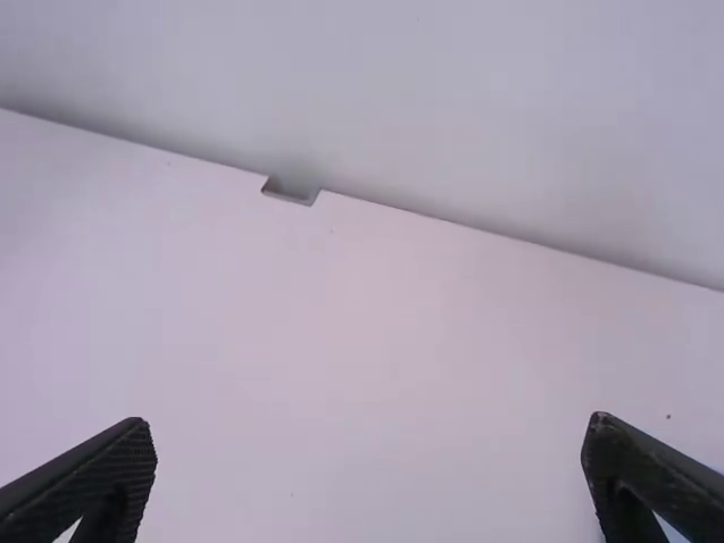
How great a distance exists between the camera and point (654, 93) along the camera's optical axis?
1.194 feet

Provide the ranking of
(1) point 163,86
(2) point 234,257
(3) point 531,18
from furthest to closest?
(1) point 163,86
(2) point 234,257
(3) point 531,18

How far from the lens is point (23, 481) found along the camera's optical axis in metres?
0.07

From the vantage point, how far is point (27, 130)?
1.863 ft

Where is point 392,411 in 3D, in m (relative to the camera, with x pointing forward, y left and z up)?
(0.368, -0.025, -0.116)

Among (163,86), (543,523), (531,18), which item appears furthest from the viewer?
(163,86)

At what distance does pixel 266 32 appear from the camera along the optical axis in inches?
16.84

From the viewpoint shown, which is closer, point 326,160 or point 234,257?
point 234,257

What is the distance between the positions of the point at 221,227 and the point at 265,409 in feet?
0.70

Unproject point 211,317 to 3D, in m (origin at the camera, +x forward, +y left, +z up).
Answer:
(0.415, 0.140, -0.043)

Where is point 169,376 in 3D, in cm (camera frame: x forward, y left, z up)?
(37.7, 16.3, -8.9)

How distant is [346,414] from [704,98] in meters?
0.39

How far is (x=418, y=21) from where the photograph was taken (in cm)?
37.9

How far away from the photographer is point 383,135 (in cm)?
47.4

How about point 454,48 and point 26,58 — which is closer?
point 454,48

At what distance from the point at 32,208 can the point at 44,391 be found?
0.23 m

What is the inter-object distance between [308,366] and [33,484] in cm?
32.9

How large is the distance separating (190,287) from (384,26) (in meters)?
0.30

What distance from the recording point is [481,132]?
0.44m

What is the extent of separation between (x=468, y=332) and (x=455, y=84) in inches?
9.04

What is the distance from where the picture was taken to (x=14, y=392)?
362 millimetres

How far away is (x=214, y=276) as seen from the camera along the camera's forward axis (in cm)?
44.3
